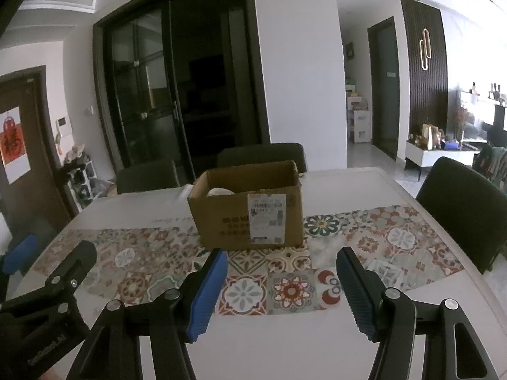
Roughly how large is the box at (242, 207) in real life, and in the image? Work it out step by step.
Physical size ~ 23.1 cm
Edges: (191, 213), (301, 202)
Apparent size = sqrt((301 - 191)**2 + (213 - 202)**2) = 111 px
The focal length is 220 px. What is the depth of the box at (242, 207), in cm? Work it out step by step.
Depth = focal length * physical size / apparent size = 220 * 23.1 / 111 = 45.8 cm
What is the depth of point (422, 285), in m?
0.327
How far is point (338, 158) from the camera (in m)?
1.695
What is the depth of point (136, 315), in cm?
6.3
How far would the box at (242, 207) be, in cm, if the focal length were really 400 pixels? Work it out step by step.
Depth = focal length * physical size / apparent size = 400 * 23.1 / 111 = 83.2 cm
